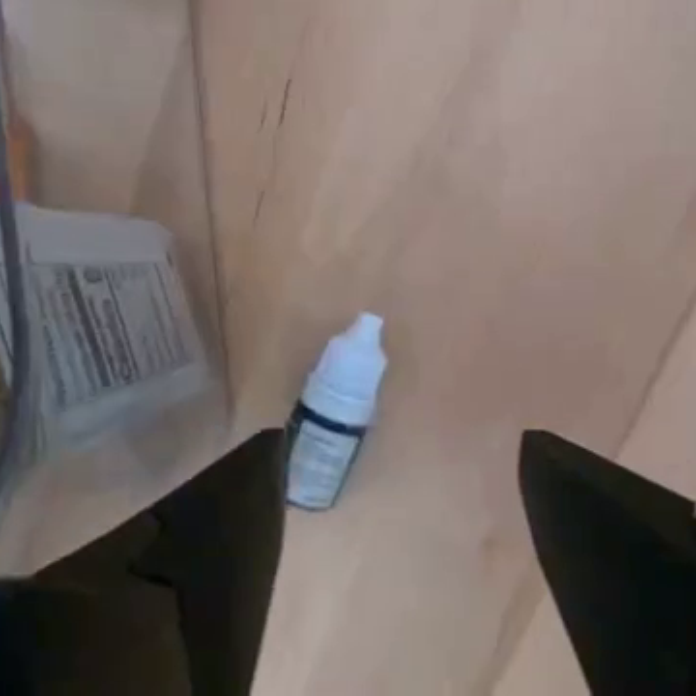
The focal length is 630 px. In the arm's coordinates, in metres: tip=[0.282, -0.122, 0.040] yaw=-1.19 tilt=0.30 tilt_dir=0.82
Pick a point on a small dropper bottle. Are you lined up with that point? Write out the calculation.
Small dropper bottle: pixel (333, 412)
Where the gripper would land: (417, 410)
Error right in the image ≈ -0.020 m
Error up in the image ≈ 0.001 m
Image right, in the arm's axes = (cos(yaw), sin(yaw)) = (cos(-1.19), sin(-1.19)) = (0.372, -0.928)
Image up, in the arm's axes = (-sin(yaw), cos(yaw)) = (0.928, 0.372)
Move = error right * image right + error up * image up = -0.020 * (0.372, -0.928) + 0.001 * (0.928, 0.372) = (-0.007, 0.019) m
Target = tip + move = (0.282, -0.122) + (-0.007, 0.019) = (0.275, -0.103) m
Length of the move = sqrt((-0.007)^2 + 0.019^2) = 0.02025 m
Lined up (within 0.02 m)? 0.02025 >= 0.02, so no
